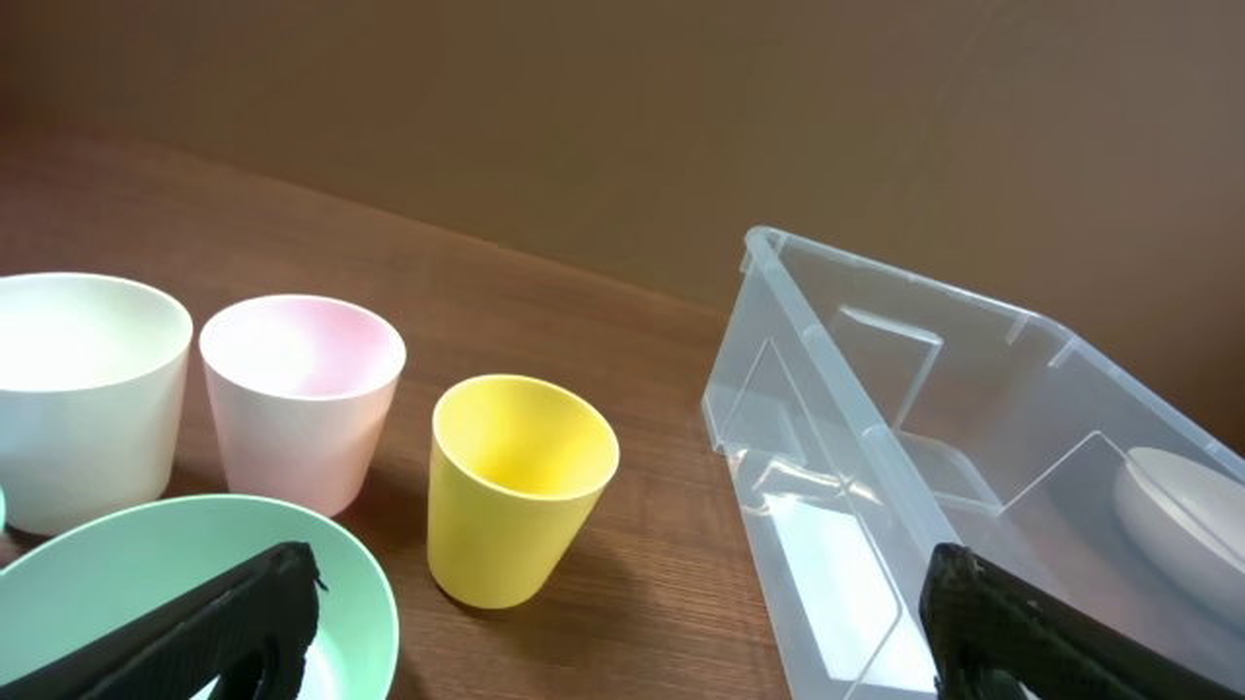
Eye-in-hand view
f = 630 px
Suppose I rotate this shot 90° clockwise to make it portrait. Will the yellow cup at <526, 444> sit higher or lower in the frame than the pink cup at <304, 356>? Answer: lower
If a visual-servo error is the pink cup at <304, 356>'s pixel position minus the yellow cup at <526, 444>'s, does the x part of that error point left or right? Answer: left
